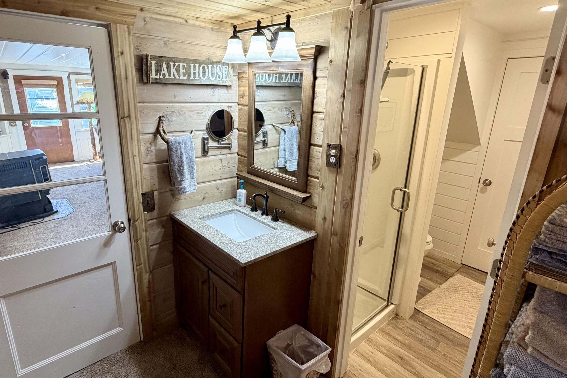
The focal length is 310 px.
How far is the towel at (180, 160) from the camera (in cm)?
196.7
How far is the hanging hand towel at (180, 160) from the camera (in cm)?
196.7
